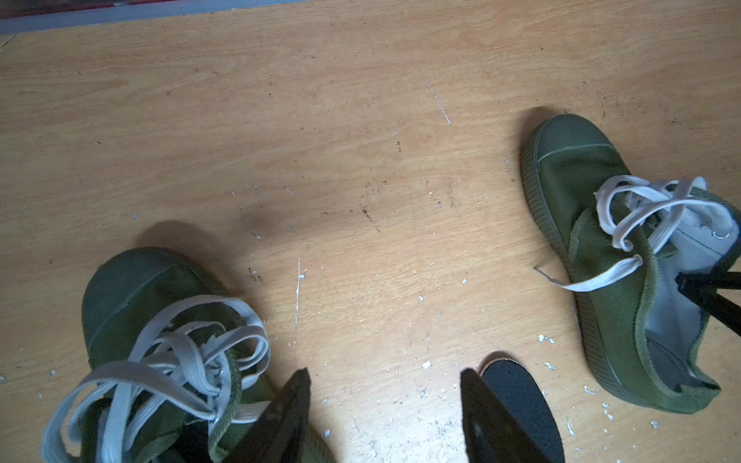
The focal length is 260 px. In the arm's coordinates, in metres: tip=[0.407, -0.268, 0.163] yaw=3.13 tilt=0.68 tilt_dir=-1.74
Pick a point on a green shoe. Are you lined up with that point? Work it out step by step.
Green shoe: pixel (680, 246)
Spot straight below the gripper: (356, 325)
Offset right in the image ≈ 0.268 m
Offset up in the image ≈ 0.062 m
Image right, in the arm's axes = (cos(yaw), sin(yaw)) = (cos(3.13), sin(3.13)) = (-1.000, 0.012)
Image up, in the arm's axes = (-sin(yaw), cos(yaw)) = (-0.012, -1.000)
Move = offset right * image right + offset up * image up = 0.268 * (-1.000, 0.012) + 0.062 * (-0.012, -1.000) = (-0.269, -0.059) m
Goal = tip + move = (0.407, -0.268) + (-0.269, -0.059) = (0.138, -0.327) m
Distance to move = sqrt((-0.269)^2 + (-0.059)^2) = 0.275 m
Lined up (within 0.02 m)? 0.275 >= 0.02, so no
